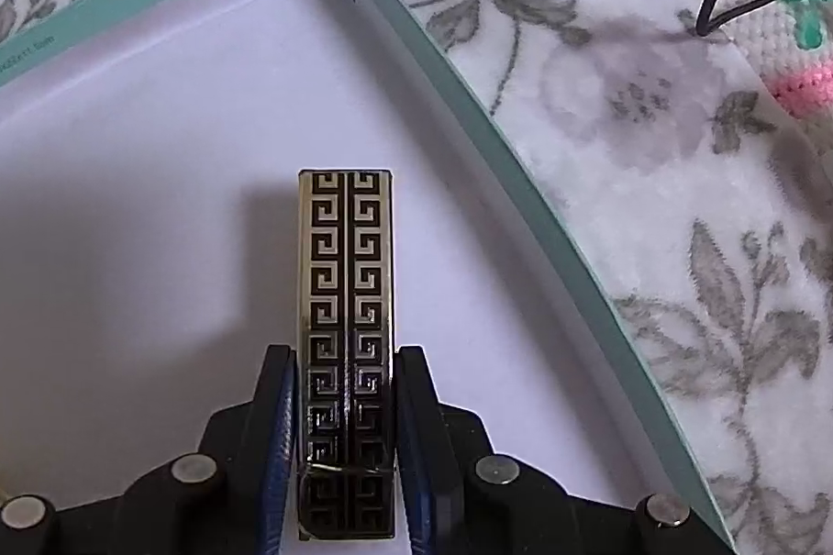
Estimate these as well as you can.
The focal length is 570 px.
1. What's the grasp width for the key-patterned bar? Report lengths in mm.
19 mm
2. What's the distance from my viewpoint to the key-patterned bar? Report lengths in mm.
114 mm
